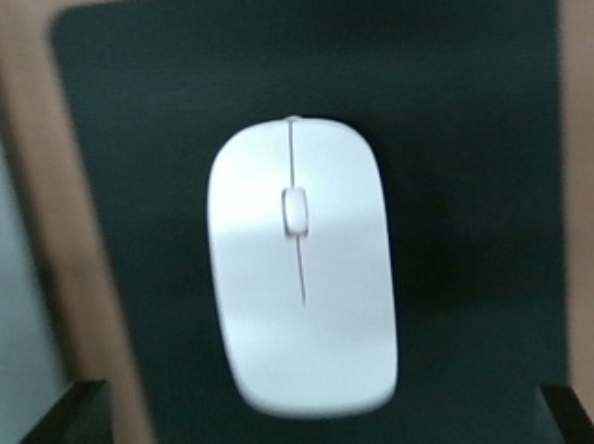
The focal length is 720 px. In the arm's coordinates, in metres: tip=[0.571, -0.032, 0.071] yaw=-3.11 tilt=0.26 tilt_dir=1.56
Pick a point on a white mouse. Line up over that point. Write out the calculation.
White mouse: pixel (297, 200)
Spot straight below the gripper: (342, 221)
Gap right in the picture ≈ -0.016 m
Gap up in the picture ≈ 0.009 m
Picture right, in the arm's axes = (cos(yaw), sin(yaw)) = (cos(-3.11), sin(-3.11)) = (-1.000, -0.032)
Picture up, in the arm's axes = (-sin(yaw), cos(yaw)) = (0.032, -1.000)
Move = gap right × picture right + gap up × picture up = -0.016 × (-1.000, -0.032) + 0.009 × (0.032, -1.000) = (0.016, -0.008) m
New position = tip + move = (0.571, -0.032) + (0.016, -0.008) = (0.587, -0.040) m
Length of the move = √(0.016² + (-0.008)²) = 0.018 m
Already lined up (within 0.02 m)? 0.018 < 0.02, so yes
